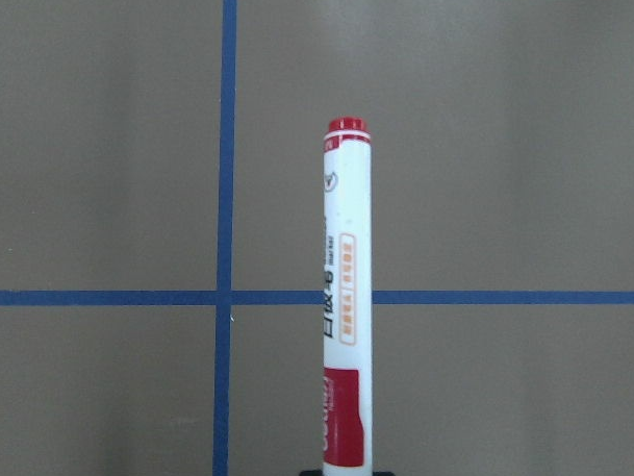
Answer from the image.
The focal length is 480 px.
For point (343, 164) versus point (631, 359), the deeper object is point (631, 359).
